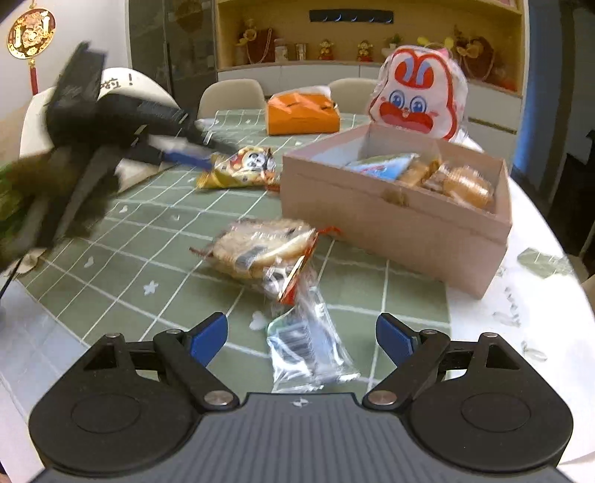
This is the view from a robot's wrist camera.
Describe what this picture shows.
A gripper faces a dining table with packaged snacks and an open box on it, with chairs and a shelved cabinet behind.
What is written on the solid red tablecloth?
The tablecloth isn't red; it's green with white lines.
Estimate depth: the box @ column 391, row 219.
Depth: 20.1cm.
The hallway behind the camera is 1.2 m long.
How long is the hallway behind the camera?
1.2 m
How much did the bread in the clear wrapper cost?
Can't tell from the photo.
